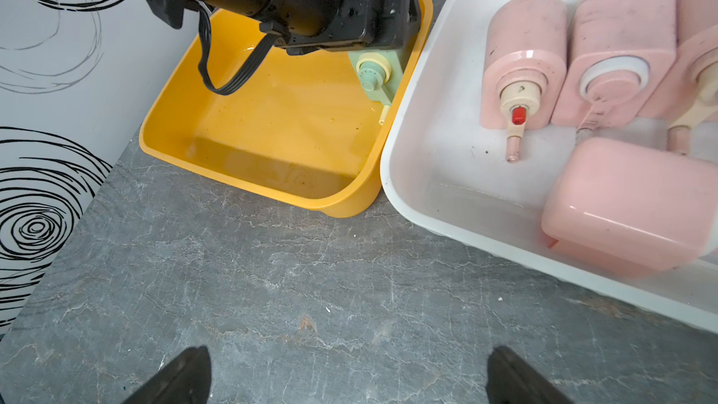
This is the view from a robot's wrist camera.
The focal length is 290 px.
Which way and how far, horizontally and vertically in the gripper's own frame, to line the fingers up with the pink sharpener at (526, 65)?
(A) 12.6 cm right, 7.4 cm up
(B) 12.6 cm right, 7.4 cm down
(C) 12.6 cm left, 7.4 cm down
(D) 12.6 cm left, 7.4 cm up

(A) 12.6 cm right, 7.4 cm up

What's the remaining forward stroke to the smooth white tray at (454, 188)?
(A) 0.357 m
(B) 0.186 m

(B) 0.186 m

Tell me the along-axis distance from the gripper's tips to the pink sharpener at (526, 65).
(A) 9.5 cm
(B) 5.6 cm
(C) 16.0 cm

(C) 16.0 cm

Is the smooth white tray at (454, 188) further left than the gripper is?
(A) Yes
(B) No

(B) No

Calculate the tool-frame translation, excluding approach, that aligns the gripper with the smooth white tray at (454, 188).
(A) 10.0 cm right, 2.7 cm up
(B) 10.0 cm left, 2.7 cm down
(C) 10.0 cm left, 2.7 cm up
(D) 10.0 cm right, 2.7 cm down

(D) 10.0 cm right, 2.7 cm down

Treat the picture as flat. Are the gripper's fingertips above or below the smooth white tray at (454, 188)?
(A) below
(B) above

(A) below

